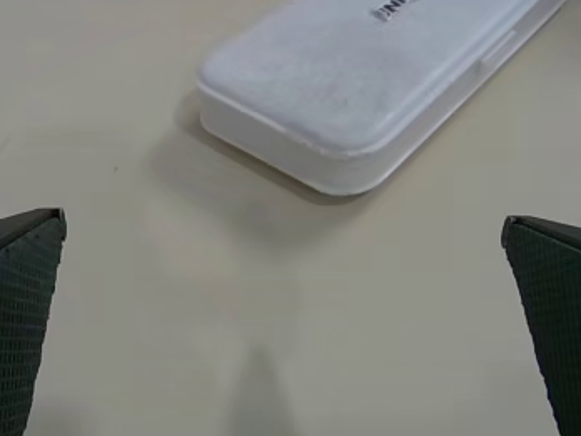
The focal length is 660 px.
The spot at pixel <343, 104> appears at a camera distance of 8.2 inches.
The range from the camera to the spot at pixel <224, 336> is 7.6 inches.
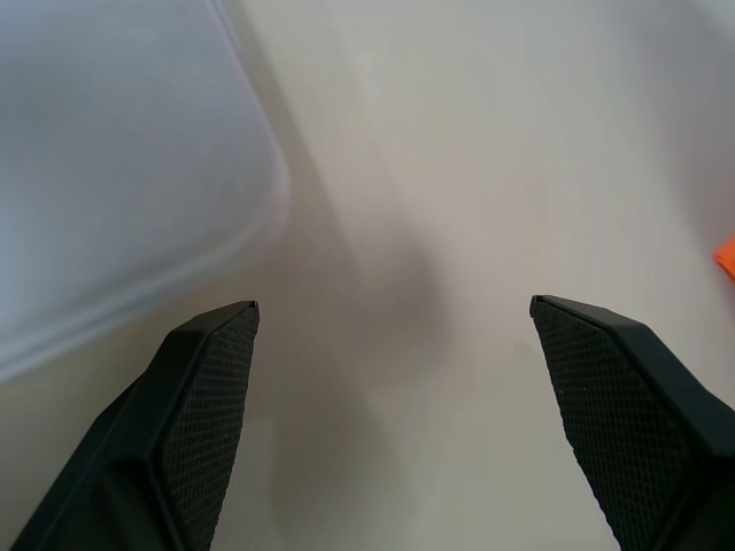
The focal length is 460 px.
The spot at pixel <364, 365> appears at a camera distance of 4.6 inches.
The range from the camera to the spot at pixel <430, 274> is 5.4 inches.
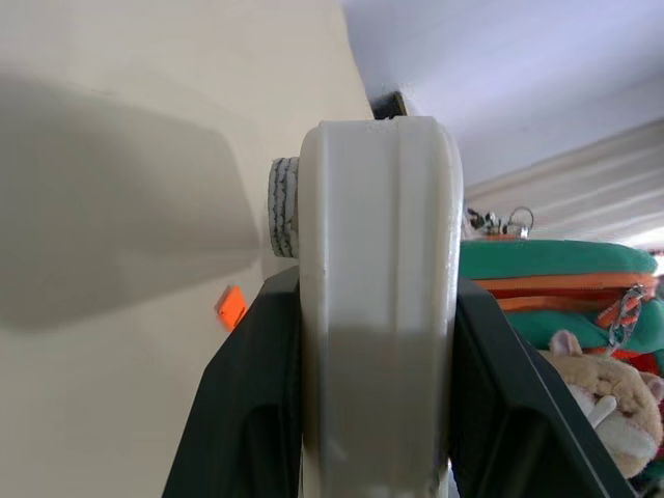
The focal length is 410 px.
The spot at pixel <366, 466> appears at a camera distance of 2.8 inches.
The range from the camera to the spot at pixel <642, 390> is 10.8 inches.
